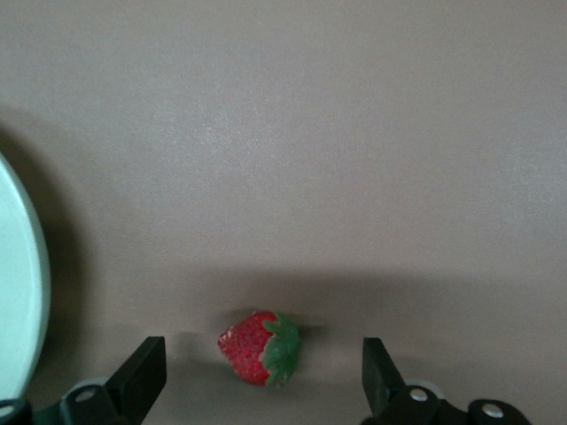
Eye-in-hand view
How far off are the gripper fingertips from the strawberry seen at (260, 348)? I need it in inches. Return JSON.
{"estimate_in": 0.9}
